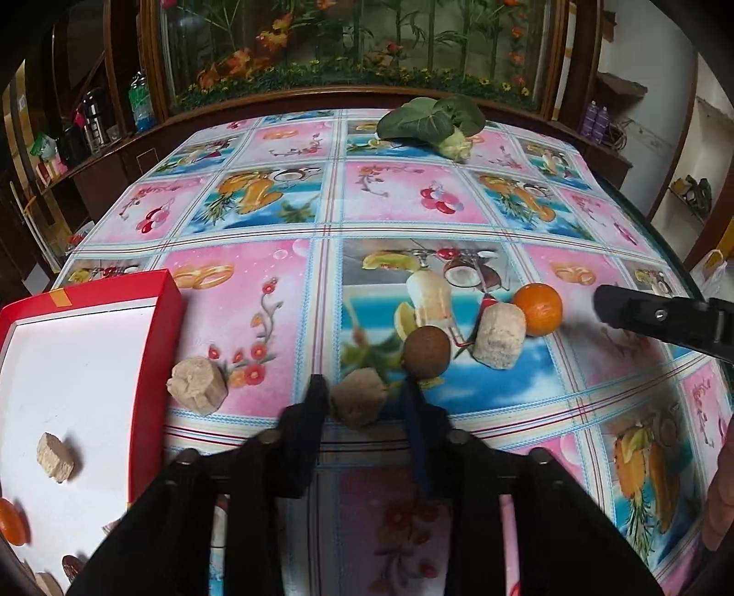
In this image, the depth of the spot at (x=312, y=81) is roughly 0.860 m.
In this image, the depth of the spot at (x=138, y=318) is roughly 0.140 m.
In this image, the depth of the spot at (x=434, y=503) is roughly 0.094 m.
